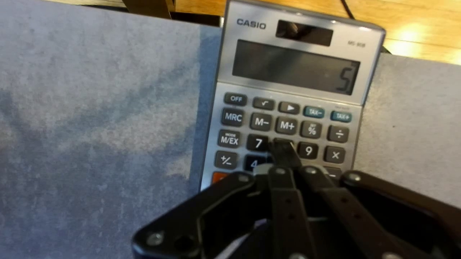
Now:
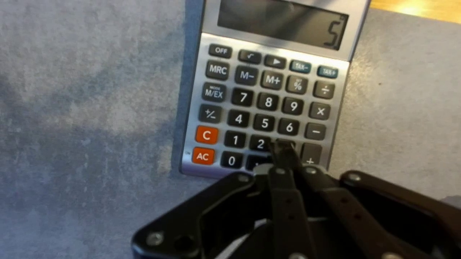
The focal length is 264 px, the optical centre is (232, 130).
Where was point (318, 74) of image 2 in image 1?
[332, 118]
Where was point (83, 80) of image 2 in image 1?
[102, 126]
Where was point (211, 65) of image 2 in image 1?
[227, 113]
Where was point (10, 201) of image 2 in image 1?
[26, 247]
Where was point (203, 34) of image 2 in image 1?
[218, 83]
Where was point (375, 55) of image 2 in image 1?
[387, 98]
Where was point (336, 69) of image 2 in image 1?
[350, 114]
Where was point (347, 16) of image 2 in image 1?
[358, 62]
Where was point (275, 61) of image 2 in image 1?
[289, 107]
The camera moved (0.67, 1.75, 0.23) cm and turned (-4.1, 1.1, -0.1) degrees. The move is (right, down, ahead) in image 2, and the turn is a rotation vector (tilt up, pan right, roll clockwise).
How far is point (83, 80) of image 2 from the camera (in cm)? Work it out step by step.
Same point in image 1: (102, 126)
Lens distortion: small
Corrected for the turn = (102, 126) rotated by (4.1, -1.1, 0.1) degrees = (95, 107)
Shift in y = 107 - 80 = 27 px
Pixels from centre = 107 - 130 = -23 px
Depth = (focal length * move down - pixels from centre * move ahead) / shift = (264 * 1.75 - (-23) * 0.23) / 27 = (462 - (-5.29)) / 27 = 467.29 / 27 = 17.3 cm
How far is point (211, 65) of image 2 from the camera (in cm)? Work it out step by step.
Same point in image 1: (227, 113)
Lens distortion: small
Corrected for the turn = (227, 113) rotated by (4.1, -1.1, 0.1) degrees = (222, 94)
Shift in y = 94 - 65 = 29 px
Pixels from centre = 94 - 130 = -36 px
Depth = (focal length * move down - pixels from centre * move ahead) / shift = (264 * 1.75 - (-36) * 0.23) / 29 = (462 - (-8.28)) / 29 = 470.28 / 29 = 16.2 cm
